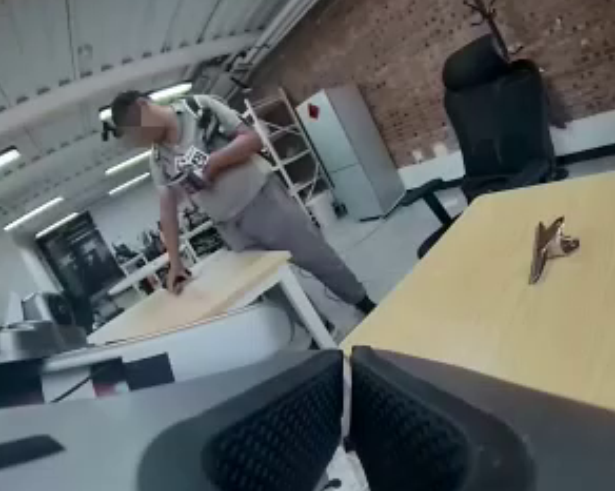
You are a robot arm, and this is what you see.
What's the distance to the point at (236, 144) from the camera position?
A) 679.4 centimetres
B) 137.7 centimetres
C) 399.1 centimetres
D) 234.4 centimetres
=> B) 137.7 centimetres
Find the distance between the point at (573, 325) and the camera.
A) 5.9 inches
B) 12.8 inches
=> B) 12.8 inches
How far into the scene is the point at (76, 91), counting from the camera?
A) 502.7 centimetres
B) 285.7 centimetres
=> B) 285.7 centimetres
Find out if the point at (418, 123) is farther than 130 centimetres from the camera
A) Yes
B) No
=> A) Yes
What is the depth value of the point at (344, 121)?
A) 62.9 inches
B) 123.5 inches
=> B) 123.5 inches
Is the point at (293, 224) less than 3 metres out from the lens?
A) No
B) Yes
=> B) Yes
